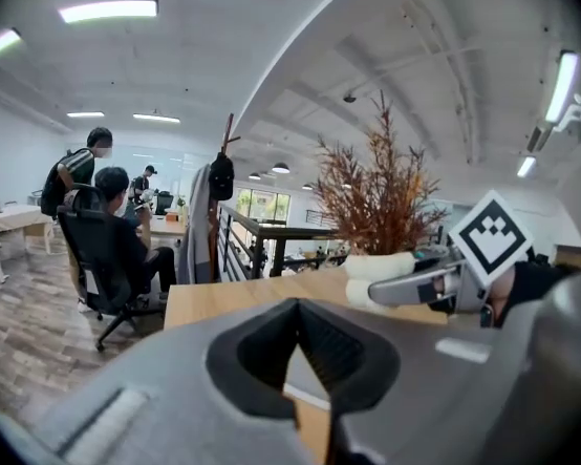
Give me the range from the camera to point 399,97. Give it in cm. ~208.1 cm.
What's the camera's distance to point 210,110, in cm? ~340.9 cm.
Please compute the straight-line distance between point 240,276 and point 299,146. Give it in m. ~5.340 m.
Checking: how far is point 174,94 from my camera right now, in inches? ~101.0 in.
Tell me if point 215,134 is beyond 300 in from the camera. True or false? False.
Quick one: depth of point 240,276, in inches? ~57.2 in.
